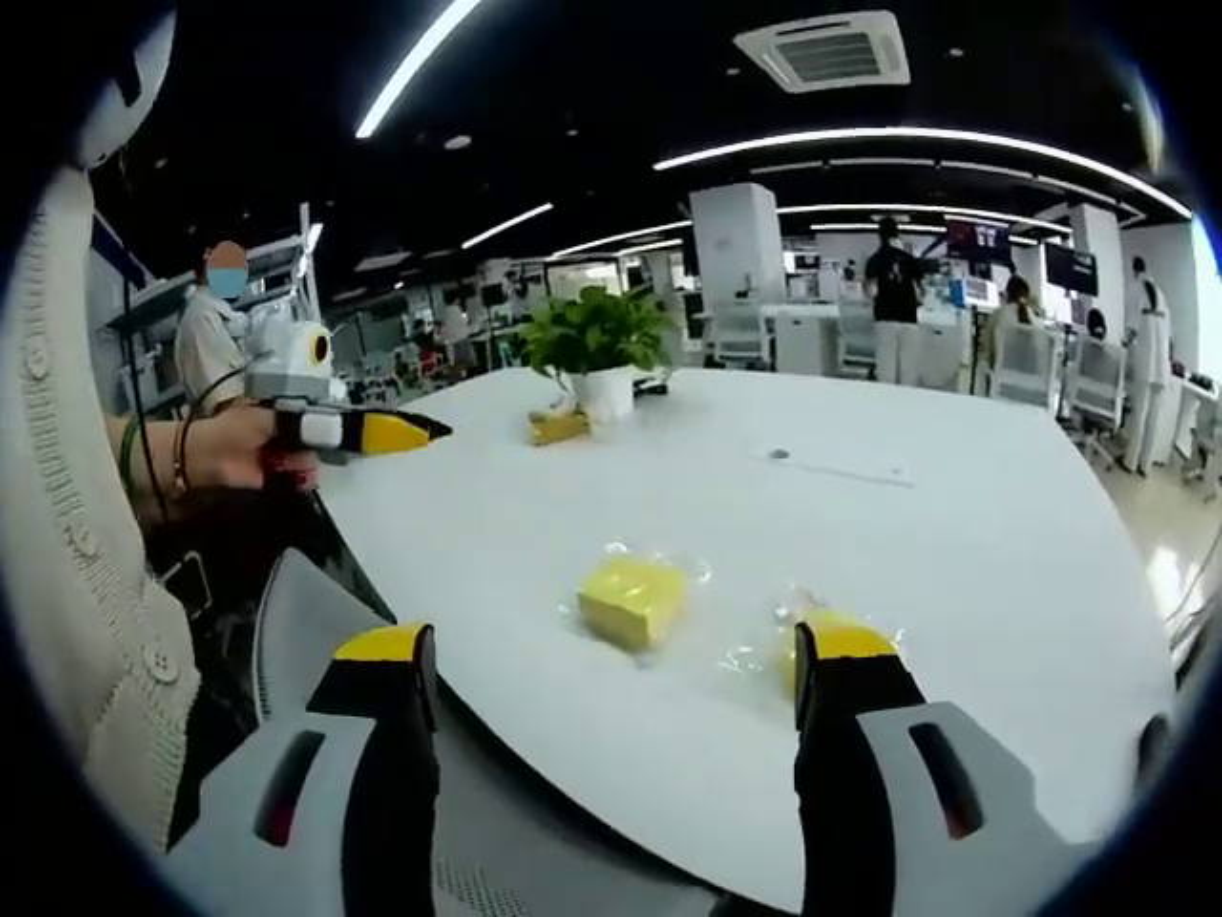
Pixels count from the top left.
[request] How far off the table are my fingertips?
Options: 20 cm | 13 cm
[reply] 20 cm
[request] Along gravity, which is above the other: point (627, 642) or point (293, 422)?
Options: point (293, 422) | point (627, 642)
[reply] point (293, 422)
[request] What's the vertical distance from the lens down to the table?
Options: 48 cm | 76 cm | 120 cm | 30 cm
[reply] 30 cm
